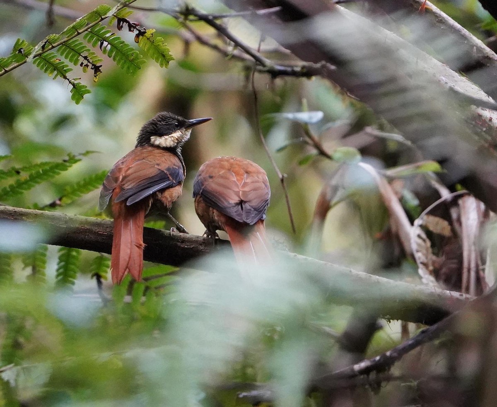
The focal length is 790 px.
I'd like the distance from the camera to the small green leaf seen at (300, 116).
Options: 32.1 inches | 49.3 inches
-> 32.1 inches
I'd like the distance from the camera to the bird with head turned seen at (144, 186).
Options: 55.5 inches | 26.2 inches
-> 26.2 inches
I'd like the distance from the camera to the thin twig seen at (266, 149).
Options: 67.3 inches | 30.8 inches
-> 30.8 inches
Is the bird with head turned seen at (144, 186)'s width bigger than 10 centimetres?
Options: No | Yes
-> No
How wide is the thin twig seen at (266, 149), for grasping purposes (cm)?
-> 0.3 centimetres
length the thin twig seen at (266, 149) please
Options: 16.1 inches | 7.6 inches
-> 7.6 inches
